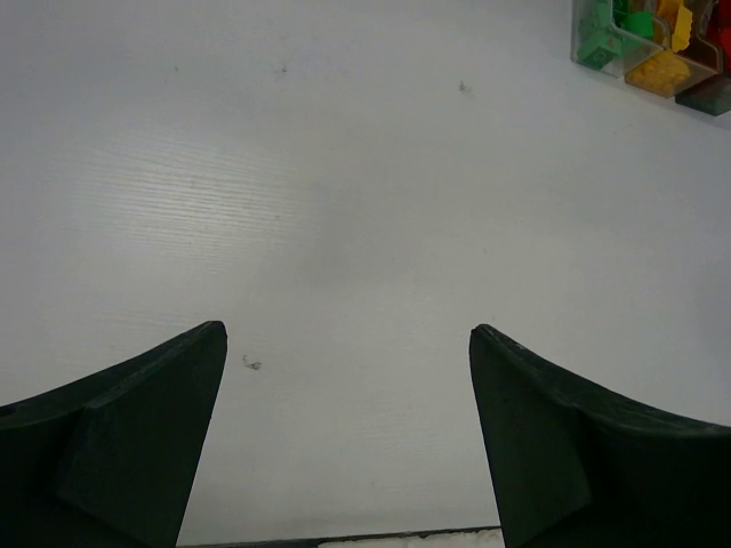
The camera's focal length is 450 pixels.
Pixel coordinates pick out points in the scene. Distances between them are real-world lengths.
- point column 254, row 428 ↔ point column 240, row 217 distance: 17.8cm
- true distance point column 522, row 176 to point column 354, row 206: 19.4cm
- lens-to-point column 354, row 206 distance: 41.7cm
- which farther point column 240, row 217 vs point column 522, row 176: Point column 522, row 176
- more distant: point column 254, row 428 or point column 451, row 86: Point column 451, row 86
- point column 640, row 180 depth (from camera): 52.5cm
- point column 451, row 86 → point column 418, row 19 length: 7.9cm
- point column 418, row 19 depth: 46.9cm
